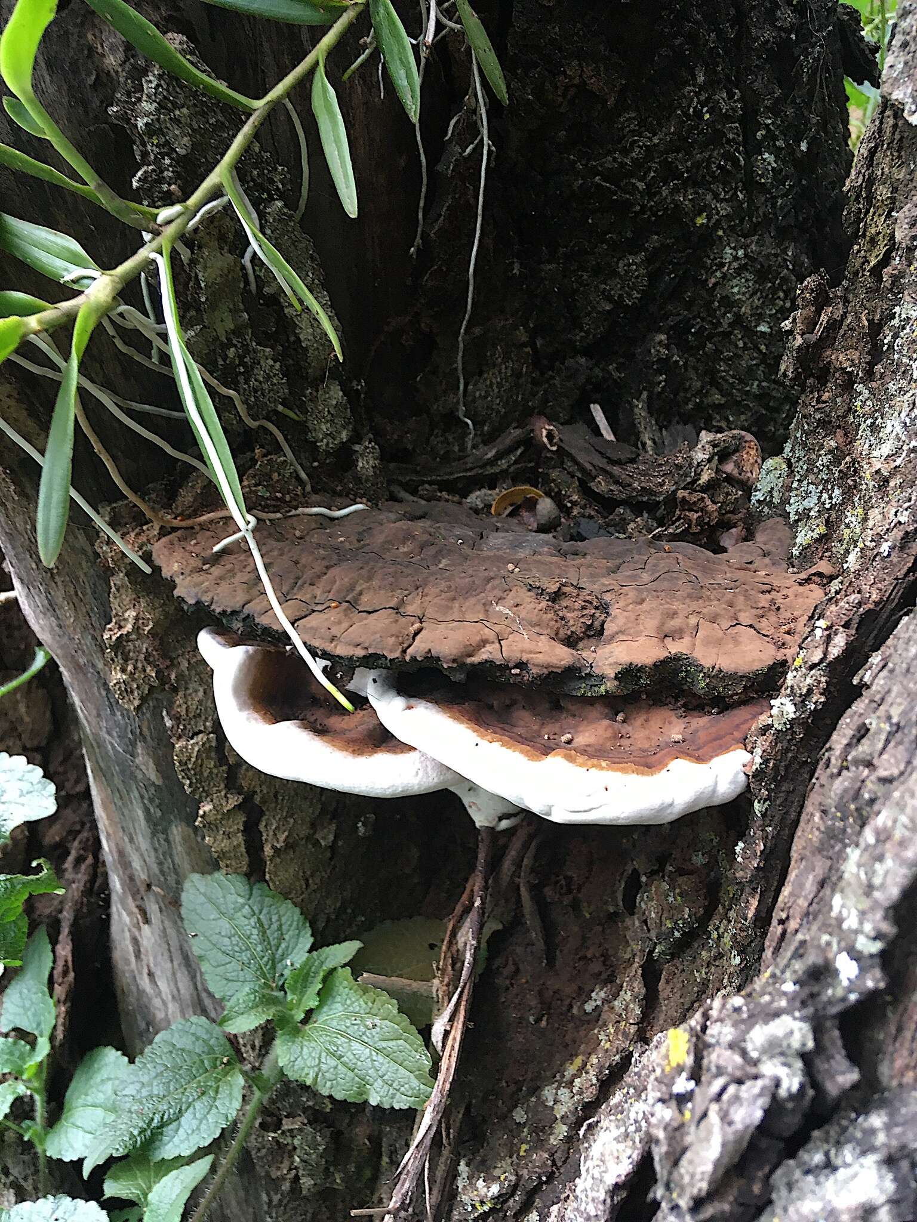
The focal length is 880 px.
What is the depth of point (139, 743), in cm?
41.7
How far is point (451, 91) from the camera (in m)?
0.402
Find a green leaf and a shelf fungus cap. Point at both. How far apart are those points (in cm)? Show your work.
Green leaf: pixel (198, 394), depth ≈ 26.9 cm
Shelf fungus cap: pixel (575, 748), depth ≈ 28.3 cm
Gap across the image ≈ 16.0 cm
Depth gap = 28.3 - 26.9 = 1.4 cm
Distance = √(gap across the image² + depth gap²) = √(16.0² + 1.4²) = 16.1 cm
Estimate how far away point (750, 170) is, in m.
0.407
